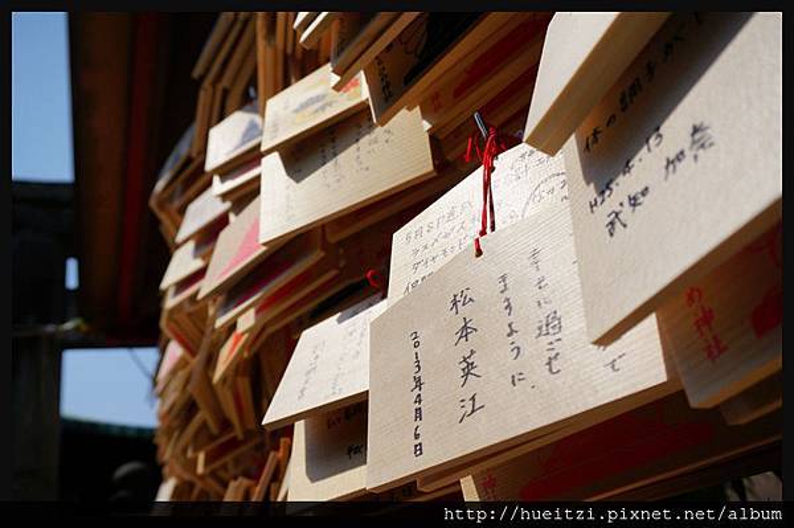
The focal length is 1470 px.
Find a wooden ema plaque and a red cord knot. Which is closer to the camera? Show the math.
Wooden ema plaque: pixel (676, 164), depth ≈ 54.6 cm
Red cord knot: pixel (487, 172), depth ≈ 73.4 cm
Depths: 54.6 < 73.4
Closer to the camera: wooden ema plaque
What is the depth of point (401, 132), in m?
0.886
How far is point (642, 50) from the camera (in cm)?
58.3
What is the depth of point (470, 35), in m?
0.770
